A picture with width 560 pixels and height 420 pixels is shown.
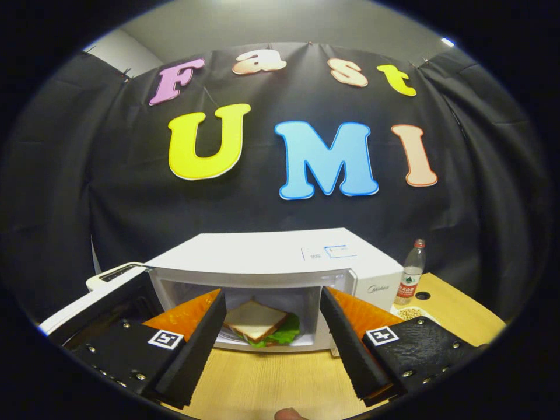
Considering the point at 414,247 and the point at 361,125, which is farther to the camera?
the point at 361,125

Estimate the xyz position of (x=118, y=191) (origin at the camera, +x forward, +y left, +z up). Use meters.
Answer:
(0.556, 0.662, 0.091)

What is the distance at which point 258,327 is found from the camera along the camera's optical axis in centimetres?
27.5

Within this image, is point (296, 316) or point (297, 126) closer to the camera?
point (296, 316)

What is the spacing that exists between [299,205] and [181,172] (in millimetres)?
437

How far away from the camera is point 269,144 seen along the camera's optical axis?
1.975 ft

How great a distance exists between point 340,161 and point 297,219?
271 mm

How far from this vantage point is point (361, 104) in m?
0.595

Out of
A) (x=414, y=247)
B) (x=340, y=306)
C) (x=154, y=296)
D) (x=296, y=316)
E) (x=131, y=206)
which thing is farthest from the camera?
(x=131, y=206)

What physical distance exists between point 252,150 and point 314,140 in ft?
0.709

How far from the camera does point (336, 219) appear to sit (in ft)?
1.994

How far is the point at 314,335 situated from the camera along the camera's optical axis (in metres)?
0.263

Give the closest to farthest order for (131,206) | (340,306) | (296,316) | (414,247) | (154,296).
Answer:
(340,306)
(154,296)
(296,316)
(414,247)
(131,206)

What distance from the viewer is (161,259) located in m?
0.262

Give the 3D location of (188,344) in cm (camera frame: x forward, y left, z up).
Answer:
(6.3, 4.5, -7.7)

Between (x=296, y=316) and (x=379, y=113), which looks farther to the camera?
(x=379, y=113)

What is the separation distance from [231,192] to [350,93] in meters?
0.667

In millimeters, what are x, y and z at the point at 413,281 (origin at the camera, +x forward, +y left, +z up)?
(381, -366, -216)

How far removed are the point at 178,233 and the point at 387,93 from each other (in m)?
1.112

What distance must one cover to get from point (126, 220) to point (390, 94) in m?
1.294

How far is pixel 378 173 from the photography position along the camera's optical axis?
600 mm

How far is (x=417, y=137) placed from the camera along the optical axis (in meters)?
0.589

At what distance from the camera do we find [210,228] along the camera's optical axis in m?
0.608
